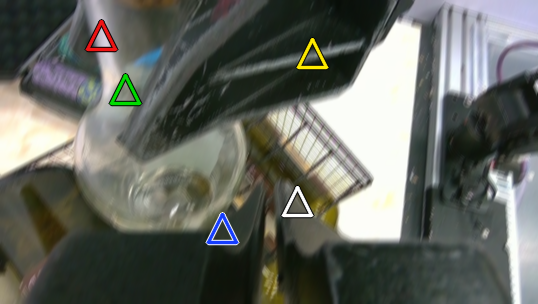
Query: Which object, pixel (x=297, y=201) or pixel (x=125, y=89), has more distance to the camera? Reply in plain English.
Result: Measured from the camera, the farther of pixel (x=297, y=201) and pixel (x=125, y=89) is pixel (x=297, y=201).
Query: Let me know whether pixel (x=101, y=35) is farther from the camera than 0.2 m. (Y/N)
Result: N
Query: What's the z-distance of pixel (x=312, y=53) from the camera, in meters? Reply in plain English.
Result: The distance between the lens and pixel (x=312, y=53) is 0.082 m.
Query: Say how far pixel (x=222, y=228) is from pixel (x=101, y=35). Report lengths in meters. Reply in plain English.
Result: The 3D distance between pixel (x=222, y=228) and pixel (x=101, y=35) comes to 0.067 m.
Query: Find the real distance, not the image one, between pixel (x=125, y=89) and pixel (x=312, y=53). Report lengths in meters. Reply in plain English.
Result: The actual distance between pixel (x=125, y=89) and pixel (x=312, y=53) is close to 0.061 m.
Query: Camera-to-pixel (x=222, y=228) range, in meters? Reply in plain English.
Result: From the viewpoint of this photo, pixel (x=222, y=228) is 0.083 m away.
